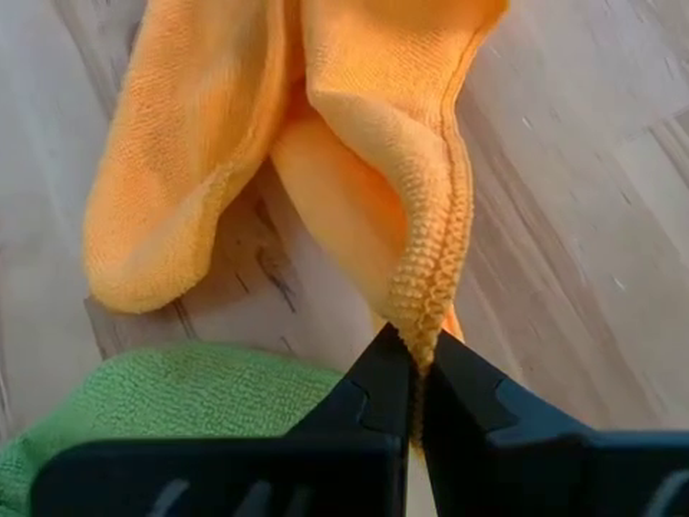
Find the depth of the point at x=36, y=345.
20.3cm
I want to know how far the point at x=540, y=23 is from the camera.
19.2cm
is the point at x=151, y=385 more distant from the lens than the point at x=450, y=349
yes
